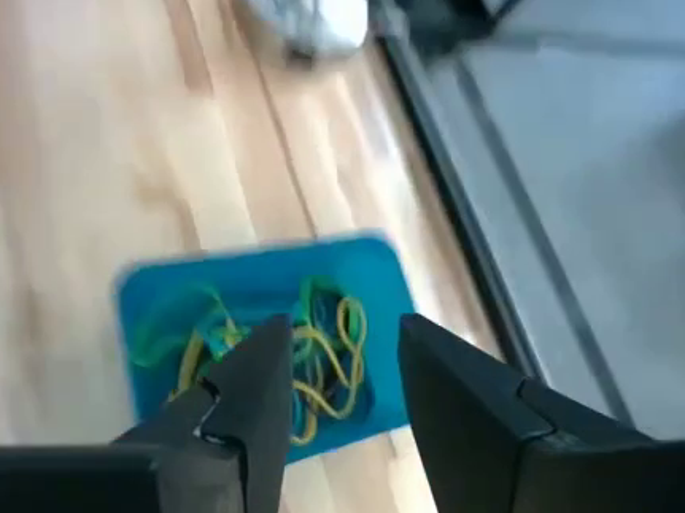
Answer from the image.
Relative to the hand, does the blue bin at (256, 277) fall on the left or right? left
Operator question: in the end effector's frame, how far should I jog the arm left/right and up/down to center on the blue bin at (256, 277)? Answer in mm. left 46mm, then down 81mm
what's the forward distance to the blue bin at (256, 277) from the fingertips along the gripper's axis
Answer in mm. approximately 223mm
